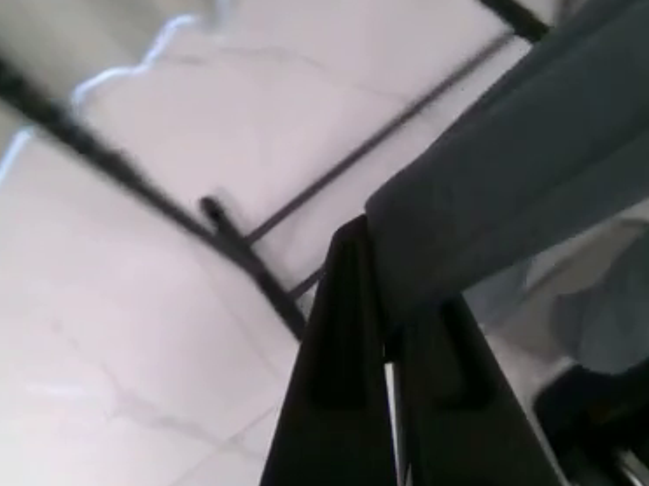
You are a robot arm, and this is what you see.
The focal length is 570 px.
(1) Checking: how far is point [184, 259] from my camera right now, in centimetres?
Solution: 111.8
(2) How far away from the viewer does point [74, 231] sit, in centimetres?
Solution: 117.7
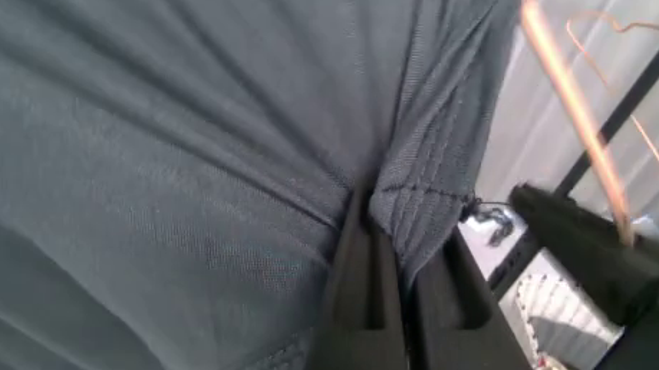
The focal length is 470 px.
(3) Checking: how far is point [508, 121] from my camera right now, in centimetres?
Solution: 135.5
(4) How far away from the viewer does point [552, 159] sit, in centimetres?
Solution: 151.2
